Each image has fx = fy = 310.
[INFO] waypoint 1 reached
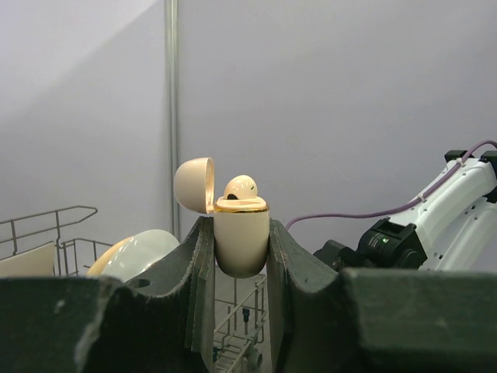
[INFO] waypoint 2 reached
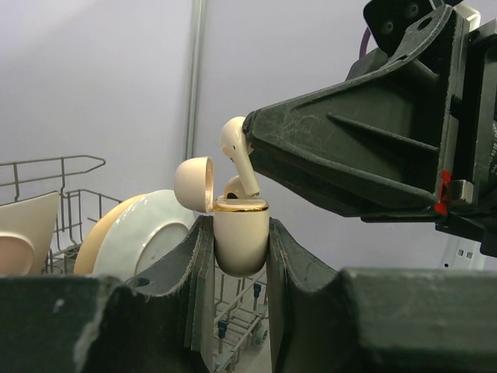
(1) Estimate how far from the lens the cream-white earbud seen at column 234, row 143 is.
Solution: Around 11.6 cm.
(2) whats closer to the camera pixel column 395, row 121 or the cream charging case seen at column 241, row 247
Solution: The cream charging case seen at column 241, row 247.
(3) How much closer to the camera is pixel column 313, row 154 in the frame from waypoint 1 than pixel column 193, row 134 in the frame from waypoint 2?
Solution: 15.7 cm.
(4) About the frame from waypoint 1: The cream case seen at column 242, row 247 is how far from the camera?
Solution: Around 11.7 cm.
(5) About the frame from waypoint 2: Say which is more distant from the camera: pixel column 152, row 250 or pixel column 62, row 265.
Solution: Pixel column 62, row 265.
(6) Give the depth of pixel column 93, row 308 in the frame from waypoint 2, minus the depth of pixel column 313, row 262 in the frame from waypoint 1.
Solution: -5.6 cm.
